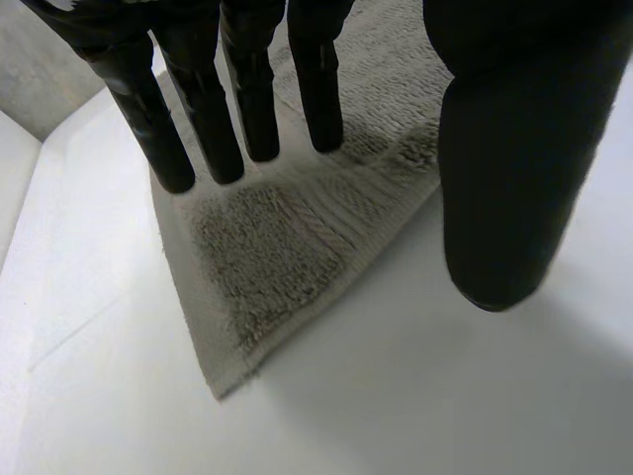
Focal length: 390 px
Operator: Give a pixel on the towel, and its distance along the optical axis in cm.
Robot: 268,248, 17 centimetres
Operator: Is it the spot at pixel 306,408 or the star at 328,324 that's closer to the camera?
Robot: Not in this picture.
